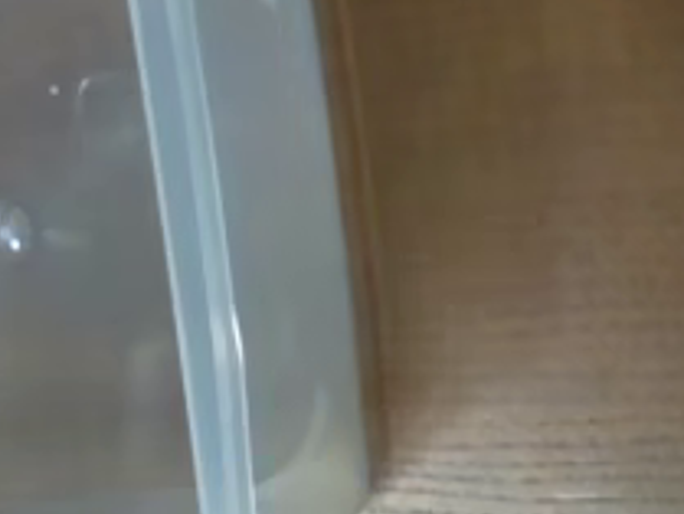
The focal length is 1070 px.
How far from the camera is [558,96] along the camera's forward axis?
0.799ft

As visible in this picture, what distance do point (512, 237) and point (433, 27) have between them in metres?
0.051

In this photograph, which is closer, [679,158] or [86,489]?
[679,158]

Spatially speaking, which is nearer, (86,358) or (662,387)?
(662,387)

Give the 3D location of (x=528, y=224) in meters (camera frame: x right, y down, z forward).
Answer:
(0.044, -0.008, 0.247)

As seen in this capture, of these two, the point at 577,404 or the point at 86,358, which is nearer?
the point at 577,404

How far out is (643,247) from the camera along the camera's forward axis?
0.238 metres

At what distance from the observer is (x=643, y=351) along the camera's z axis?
23.9 centimetres

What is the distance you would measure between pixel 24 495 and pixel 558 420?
141mm

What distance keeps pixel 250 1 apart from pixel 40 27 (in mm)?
56

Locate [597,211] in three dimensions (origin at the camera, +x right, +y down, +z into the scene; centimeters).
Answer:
(5.9, -1.1, 24.2)

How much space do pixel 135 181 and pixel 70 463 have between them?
0.244 ft

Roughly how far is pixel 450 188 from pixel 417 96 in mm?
22

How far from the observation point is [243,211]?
0.258 metres

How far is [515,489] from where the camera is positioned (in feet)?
0.823

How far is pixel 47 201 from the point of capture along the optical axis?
0.938 feet

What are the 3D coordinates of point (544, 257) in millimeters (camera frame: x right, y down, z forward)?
(47, 0, 246)

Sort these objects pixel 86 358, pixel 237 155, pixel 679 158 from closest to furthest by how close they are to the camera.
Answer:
pixel 679 158 < pixel 237 155 < pixel 86 358

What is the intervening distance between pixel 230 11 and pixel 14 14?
0.059m

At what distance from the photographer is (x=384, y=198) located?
25.9 cm

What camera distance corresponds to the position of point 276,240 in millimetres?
260

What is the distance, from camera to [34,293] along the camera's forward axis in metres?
0.289

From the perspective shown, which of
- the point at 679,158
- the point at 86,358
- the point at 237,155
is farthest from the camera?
the point at 86,358
